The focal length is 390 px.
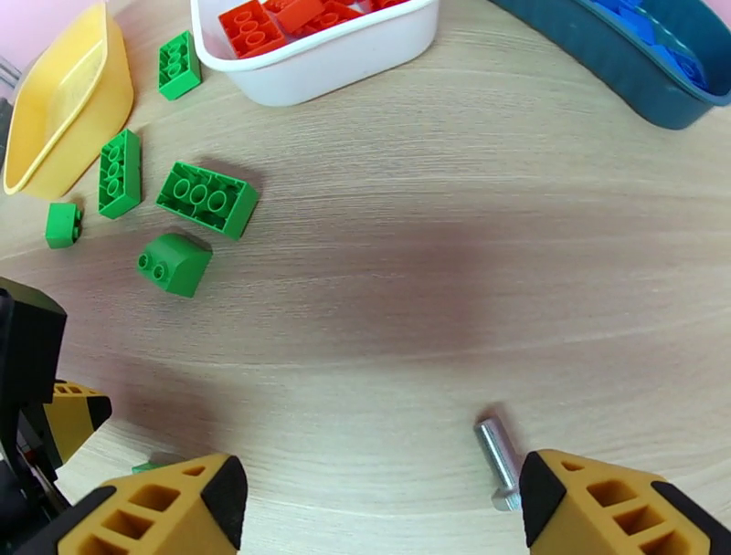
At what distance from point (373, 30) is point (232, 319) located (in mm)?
182

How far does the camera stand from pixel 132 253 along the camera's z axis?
23.4 centimetres

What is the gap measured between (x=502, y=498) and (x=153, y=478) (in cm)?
15.7

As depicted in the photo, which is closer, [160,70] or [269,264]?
[269,264]

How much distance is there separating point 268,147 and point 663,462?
0.323 m

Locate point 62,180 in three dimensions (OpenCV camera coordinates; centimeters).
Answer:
(-27.9, -9.5, 23.7)

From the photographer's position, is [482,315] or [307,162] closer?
[482,315]

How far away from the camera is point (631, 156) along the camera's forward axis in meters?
0.195

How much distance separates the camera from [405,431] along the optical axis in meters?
0.191

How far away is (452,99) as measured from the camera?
0.217m

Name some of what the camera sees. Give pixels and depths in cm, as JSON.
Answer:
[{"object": "screw", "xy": [498, 461], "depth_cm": 16.8}]

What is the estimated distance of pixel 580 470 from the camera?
0.073 m

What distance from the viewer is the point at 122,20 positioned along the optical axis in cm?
30.5

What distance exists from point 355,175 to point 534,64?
151 millimetres

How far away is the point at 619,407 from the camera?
0.175 metres

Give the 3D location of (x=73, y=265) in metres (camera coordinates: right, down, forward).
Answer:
(-0.256, -0.019, 0.244)

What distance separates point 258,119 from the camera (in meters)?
0.234
